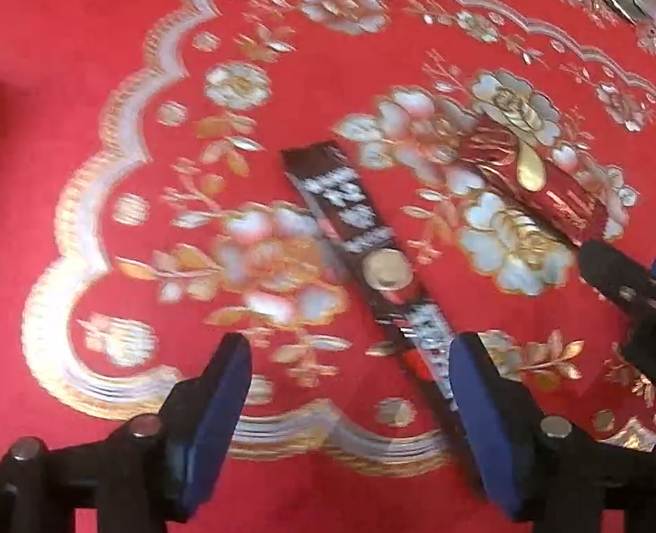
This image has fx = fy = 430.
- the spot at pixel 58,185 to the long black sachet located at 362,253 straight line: 4.7 inches
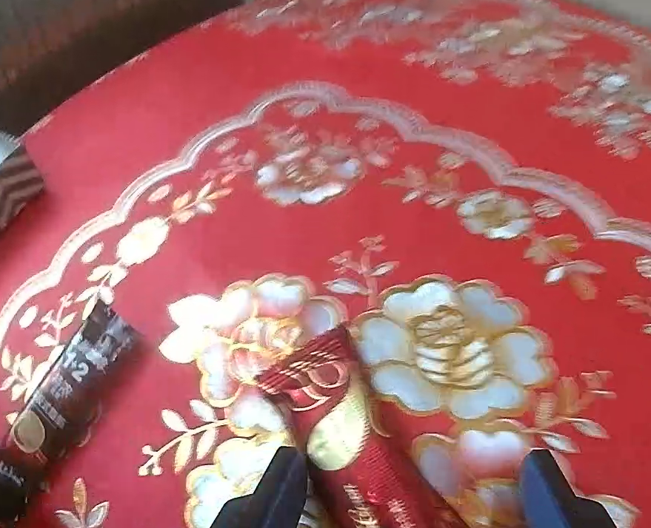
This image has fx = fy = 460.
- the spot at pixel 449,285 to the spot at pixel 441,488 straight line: 2.8 inches
